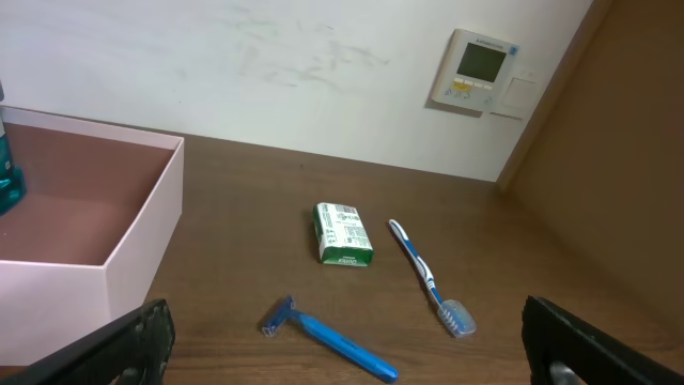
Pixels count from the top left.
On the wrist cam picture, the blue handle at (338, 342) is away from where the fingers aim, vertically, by 16.0 cm down.
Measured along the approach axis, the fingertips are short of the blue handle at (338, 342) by 13.5 cm.
